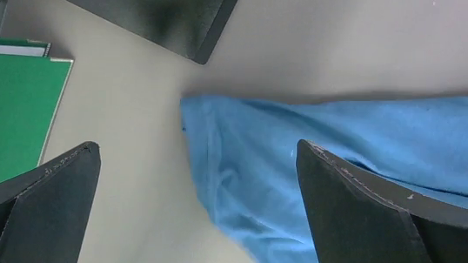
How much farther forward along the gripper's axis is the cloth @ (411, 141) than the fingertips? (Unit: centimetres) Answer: 6.6 centimetres.
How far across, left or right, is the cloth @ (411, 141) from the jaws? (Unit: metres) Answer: 0.166 metres right.
